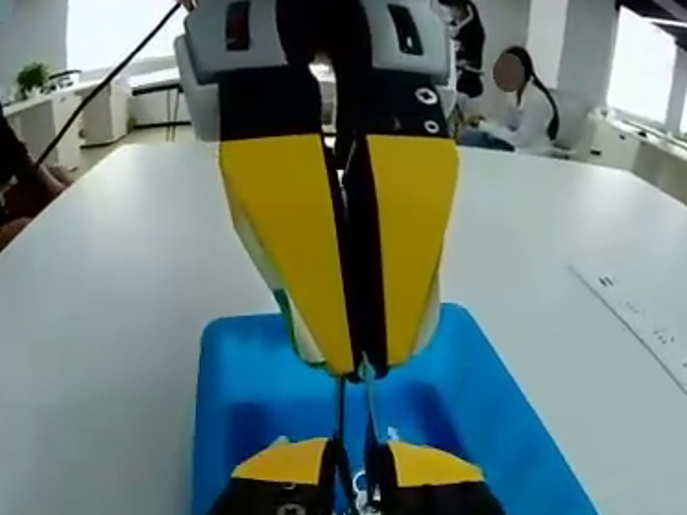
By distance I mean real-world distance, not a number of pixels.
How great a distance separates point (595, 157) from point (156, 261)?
3.451 meters

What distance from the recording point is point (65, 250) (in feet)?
0.992

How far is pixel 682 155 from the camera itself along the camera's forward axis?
6.687 feet

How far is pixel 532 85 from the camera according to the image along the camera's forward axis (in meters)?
1.872

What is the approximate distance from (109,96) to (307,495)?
4356 millimetres

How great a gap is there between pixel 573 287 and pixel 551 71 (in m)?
4.032

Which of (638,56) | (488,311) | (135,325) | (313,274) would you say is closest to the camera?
(313,274)

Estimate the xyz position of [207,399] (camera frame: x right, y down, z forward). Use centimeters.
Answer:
(-5.2, 5.4, 13.6)

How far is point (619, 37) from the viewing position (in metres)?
3.433

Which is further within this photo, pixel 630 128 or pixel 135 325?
pixel 630 128

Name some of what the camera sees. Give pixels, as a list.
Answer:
- tweezers (368, 414)

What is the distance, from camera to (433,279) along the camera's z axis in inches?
2.92

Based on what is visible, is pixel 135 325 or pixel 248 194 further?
pixel 135 325

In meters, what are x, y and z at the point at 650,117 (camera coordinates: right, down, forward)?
(4.186, -1.980, 3.890)

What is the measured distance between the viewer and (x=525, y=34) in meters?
3.686

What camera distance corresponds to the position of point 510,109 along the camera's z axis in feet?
6.737

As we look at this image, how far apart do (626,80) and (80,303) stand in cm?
563.2

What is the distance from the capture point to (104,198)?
0.409 meters
